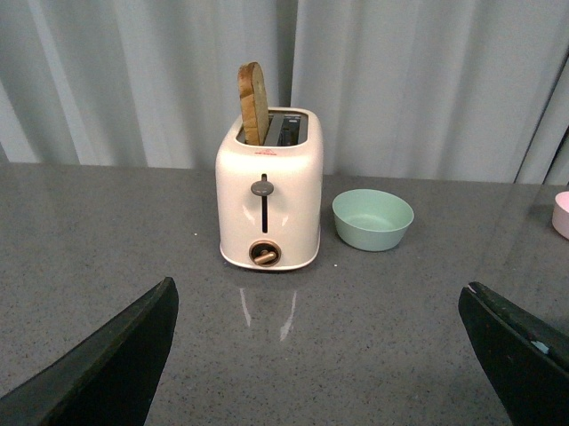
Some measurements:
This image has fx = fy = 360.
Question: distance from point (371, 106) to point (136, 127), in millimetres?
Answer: About 458 millimetres, straight-line.

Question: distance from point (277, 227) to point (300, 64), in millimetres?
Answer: About 328 millimetres, straight-line.

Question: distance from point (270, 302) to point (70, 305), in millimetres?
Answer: About 235 millimetres, straight-line.

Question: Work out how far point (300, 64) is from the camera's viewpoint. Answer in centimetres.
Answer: It's about 59.4 centimetres away.

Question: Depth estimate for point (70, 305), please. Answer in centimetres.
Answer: About 41.3 centimetres.

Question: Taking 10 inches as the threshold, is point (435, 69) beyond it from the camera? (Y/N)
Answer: Y

